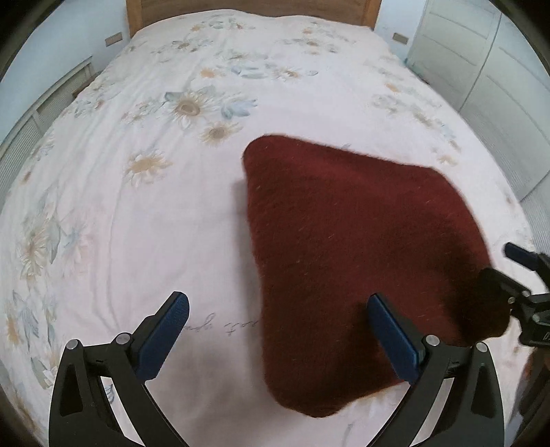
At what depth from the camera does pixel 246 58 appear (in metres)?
0.480

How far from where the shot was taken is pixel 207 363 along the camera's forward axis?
158mm

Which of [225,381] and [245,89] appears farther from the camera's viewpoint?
[245,89]

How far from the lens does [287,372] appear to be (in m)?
0.116

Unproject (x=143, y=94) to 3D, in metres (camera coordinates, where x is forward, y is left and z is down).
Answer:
(0.351, 0.324, -0.330)

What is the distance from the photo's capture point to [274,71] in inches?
16.99

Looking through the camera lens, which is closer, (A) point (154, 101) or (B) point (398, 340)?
(B) point (398, 340)

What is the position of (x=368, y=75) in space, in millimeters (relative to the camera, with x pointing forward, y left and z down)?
(513, -296, -517)

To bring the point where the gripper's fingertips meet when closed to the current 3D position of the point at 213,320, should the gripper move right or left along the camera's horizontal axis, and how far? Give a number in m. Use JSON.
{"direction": "left", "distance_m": 0.060}

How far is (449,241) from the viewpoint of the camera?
0.478 feet

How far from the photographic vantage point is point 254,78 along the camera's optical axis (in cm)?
39.5

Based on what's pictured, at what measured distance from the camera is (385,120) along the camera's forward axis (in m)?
0.360

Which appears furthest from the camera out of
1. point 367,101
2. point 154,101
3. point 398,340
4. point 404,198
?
point 367,101

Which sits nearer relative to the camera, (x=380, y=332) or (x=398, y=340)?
(x=398, y=340)

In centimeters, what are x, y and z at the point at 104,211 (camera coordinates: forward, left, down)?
(20.4, 22.5, -2.6)

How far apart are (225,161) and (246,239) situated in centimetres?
11.2

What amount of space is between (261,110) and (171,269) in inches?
11.32

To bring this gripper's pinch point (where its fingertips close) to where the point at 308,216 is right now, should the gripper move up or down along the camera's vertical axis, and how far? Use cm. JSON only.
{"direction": "up", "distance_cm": 4.6}

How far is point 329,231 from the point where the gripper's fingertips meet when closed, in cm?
5.3

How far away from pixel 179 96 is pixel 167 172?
0.785 feet

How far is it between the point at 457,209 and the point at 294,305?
200mm

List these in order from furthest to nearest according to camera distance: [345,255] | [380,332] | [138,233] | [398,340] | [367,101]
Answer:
1. [367,101]
2. [138,233]
3. [345,255]
4. [380,332]
5. [398,340]

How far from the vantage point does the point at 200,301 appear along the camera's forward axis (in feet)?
0.602

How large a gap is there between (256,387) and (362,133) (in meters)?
0.391

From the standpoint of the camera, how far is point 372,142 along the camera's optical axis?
311mm

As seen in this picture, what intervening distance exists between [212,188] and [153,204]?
0.075m

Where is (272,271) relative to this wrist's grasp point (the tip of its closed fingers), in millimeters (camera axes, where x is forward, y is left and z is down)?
(14, 4, -8)
